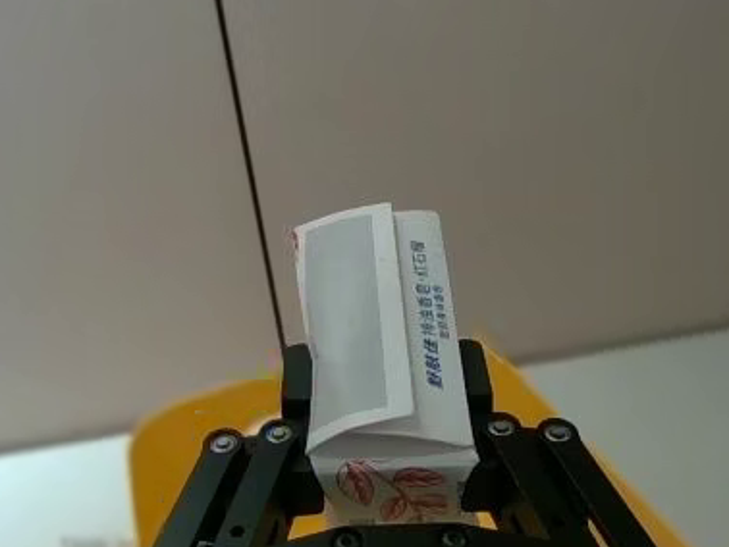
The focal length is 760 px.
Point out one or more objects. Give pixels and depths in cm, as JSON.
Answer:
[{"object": "carton", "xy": [380, 361], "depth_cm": 15.0}]

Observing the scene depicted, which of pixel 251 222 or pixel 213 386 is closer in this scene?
pixel 251 222

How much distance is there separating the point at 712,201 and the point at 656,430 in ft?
0.491

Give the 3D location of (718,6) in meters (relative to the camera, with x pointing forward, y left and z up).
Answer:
(0.424, -0.197, 0.149)

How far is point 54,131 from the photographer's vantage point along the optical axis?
40.9 cm

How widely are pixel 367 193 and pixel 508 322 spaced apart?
13.9 centimetres

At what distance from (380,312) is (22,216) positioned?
343 mm

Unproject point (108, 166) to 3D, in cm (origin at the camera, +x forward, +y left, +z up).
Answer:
(42.3, 14.3, 6.0)

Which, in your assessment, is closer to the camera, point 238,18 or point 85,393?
point 238,18

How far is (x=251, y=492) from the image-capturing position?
0.457ft

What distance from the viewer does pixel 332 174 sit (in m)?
0.444

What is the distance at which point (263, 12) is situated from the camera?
15.61 inches

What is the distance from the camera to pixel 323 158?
0.439m

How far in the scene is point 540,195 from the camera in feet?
1.536

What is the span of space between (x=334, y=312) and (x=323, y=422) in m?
0.023

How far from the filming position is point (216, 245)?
1.493 ft

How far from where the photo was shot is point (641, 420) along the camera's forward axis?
0.483 meters
